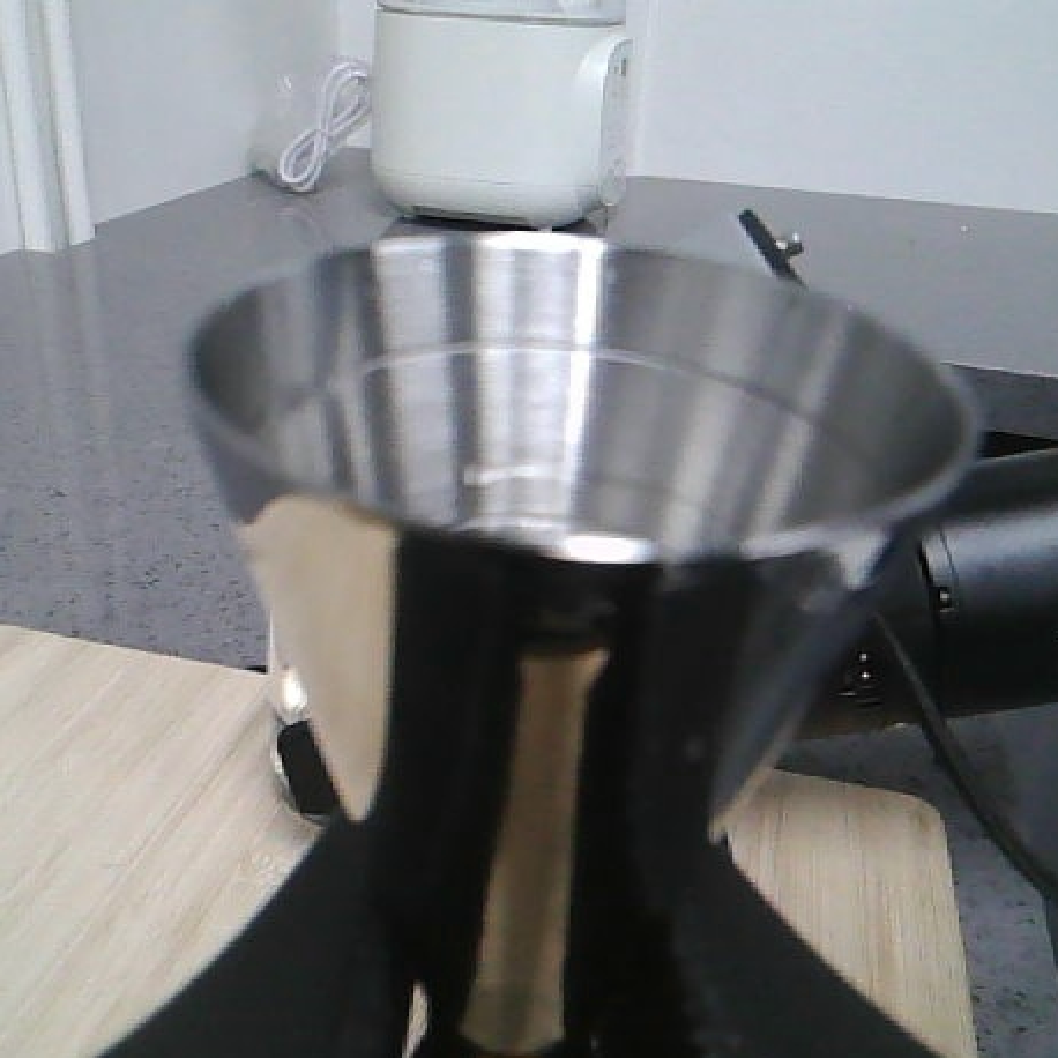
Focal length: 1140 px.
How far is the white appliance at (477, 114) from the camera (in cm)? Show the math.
Actual span ≈ 21.5 cm
Endpoints: (373, 114), (627, 114)
Span in the image = 627 − 373 = 254 px
Depth = focal length × actual span / span in the image = 1140 × 21.5 / 254 = 96.5 cm
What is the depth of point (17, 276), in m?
0.76
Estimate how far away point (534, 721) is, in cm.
6.3
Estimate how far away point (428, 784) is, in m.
0.07
